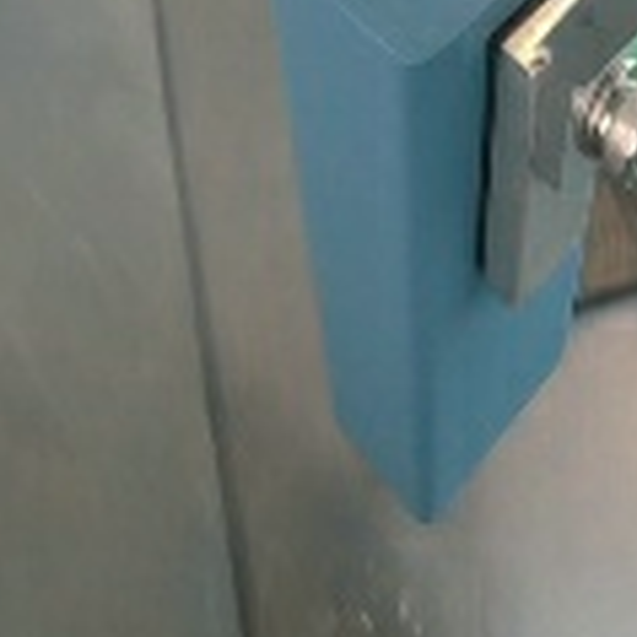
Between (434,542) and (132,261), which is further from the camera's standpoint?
(132,261)

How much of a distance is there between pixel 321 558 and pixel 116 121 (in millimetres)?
176

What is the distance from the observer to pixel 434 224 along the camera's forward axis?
0.413ft

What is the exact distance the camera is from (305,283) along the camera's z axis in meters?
0.361

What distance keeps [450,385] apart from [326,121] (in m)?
0.047

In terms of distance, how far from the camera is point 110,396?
291mm

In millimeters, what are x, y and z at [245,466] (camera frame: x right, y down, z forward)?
(-27, 42, 319)

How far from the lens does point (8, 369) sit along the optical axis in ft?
0.887

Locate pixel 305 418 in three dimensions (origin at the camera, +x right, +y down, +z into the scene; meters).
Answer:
(-0.005, 0.029, 0.326)

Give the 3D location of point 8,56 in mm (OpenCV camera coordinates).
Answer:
(-124, -79, 354)

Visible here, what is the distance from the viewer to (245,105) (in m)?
0.423

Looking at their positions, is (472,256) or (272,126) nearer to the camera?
(472,256)

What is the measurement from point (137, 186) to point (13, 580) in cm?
16.1

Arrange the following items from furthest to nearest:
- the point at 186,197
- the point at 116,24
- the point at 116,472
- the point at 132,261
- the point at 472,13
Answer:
the point at 116,24 > the point at 186,197 > the point at 132,261 > the point at 116,472 > the point at 472,13

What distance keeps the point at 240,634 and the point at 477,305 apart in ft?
0.519

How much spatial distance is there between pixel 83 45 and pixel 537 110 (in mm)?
321

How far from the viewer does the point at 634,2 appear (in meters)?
0.104

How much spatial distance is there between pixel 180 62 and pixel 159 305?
0.148 m

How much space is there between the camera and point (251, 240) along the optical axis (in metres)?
0.377

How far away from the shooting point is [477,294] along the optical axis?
0.144 m

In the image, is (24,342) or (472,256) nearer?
(472,256)

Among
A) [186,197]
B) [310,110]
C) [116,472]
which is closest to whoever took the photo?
[310,110]

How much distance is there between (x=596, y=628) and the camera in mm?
271
